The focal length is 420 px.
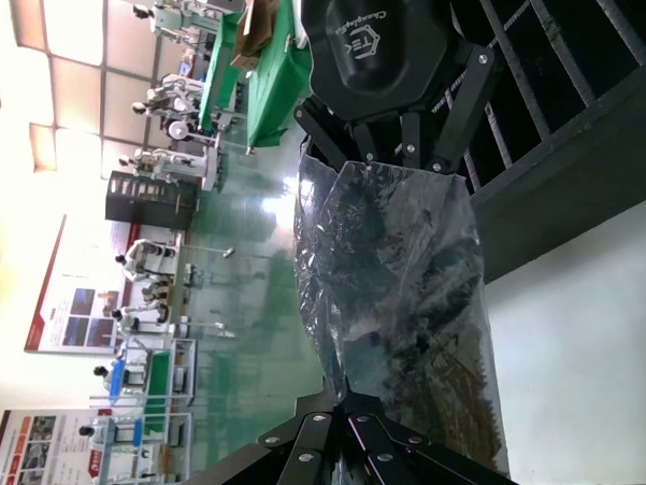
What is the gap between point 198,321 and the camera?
6989mm

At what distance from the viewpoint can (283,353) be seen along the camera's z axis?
11.248 feet

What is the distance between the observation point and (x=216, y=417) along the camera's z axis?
16.631 feet

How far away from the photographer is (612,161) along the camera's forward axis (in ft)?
1.071

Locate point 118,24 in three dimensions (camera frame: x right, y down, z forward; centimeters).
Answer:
(-302.4, -323.2, 610.6)

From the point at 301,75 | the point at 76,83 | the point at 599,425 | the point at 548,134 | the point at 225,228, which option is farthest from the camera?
the point at 76,83

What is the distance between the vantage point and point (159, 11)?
458.7cm

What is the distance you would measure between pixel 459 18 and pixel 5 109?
842.7 cm

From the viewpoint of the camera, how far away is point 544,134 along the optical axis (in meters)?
0.333

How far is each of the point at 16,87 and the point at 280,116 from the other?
24.116 ft

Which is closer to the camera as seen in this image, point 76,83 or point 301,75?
point 301,75

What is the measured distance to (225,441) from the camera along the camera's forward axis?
458.1cm

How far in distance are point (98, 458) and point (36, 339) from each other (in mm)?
2320

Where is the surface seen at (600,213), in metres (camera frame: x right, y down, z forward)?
(0.263, -0.028, 0.398)

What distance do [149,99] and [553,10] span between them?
21.248ft

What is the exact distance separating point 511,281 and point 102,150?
9163 mm

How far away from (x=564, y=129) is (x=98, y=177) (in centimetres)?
985.7

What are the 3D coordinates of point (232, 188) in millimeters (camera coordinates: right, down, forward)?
(-1296, -773, 6042)

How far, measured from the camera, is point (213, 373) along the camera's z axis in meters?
5.586

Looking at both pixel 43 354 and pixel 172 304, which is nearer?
pixel 172 304

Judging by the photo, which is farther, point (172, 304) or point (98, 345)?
point (98, 345)

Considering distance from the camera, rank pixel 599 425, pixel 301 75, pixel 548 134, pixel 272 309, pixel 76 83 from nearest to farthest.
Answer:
pixel 548 134 → pixel 599 425 → pixel 301 75 → pixel 272 309 → pixel 76 83

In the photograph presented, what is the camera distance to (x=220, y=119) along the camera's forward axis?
6.095 metres
